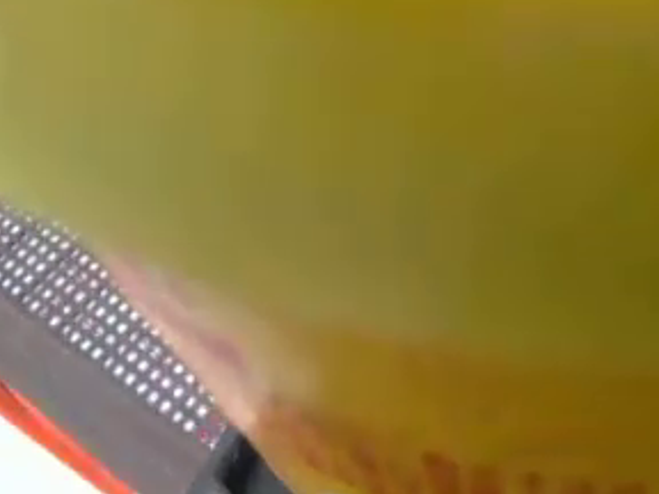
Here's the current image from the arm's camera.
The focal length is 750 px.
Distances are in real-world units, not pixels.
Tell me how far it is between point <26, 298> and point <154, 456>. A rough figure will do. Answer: Roughly 6 inches.
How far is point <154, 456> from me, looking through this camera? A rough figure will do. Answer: Roughly 17 inches.
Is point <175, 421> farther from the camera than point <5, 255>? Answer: No.
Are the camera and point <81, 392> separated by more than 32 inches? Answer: No.
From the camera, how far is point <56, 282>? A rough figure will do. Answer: Roughly 20 inches.
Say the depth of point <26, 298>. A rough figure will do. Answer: Roughly 20 inches.
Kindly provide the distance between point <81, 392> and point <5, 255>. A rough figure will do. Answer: Roughly 5 inches.
